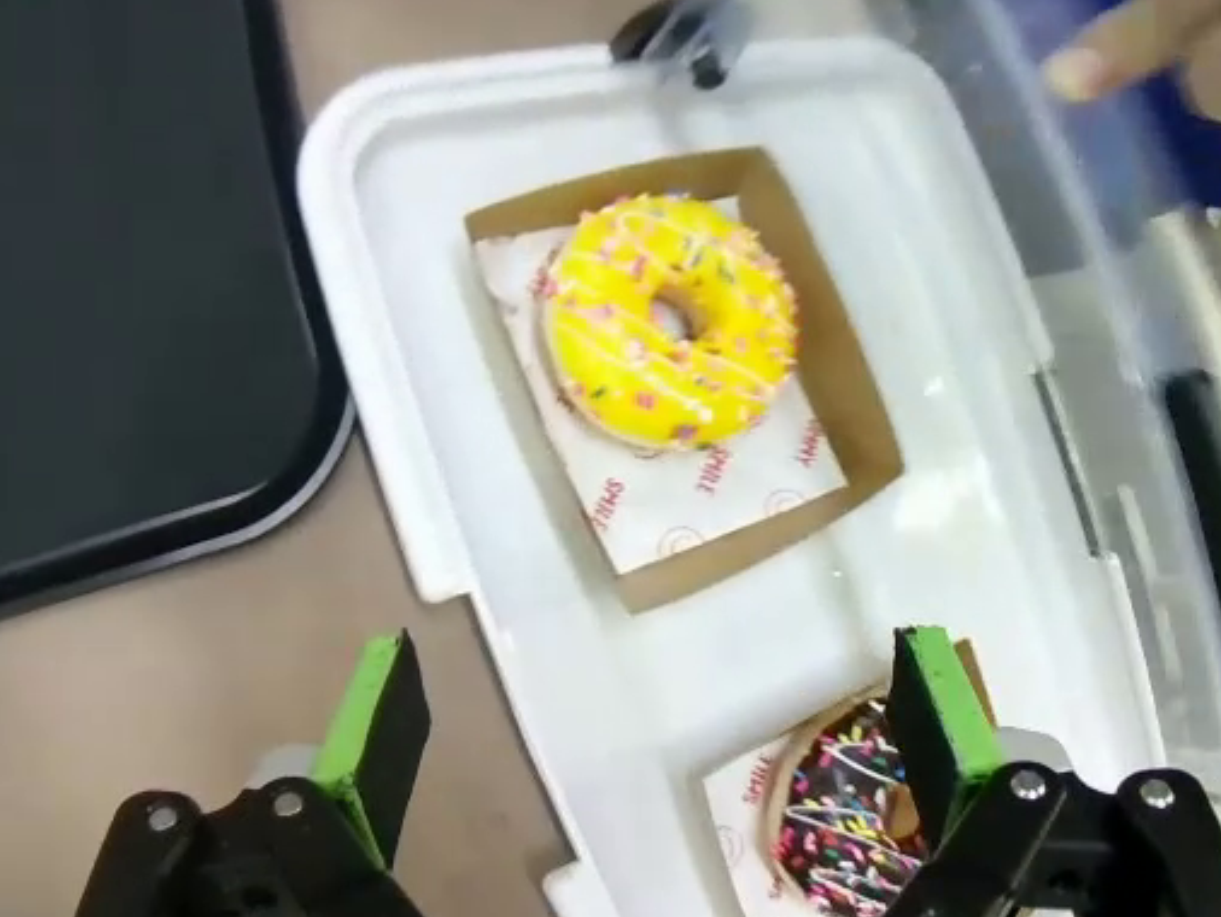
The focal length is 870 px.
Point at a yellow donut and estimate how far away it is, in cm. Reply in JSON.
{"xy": [655, 387], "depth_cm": 28.9}
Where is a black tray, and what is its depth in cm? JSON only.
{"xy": [145, 406], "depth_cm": 25.0}
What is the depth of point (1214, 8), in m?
0.156
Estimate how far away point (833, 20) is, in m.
0.418
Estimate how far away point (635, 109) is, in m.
0.352
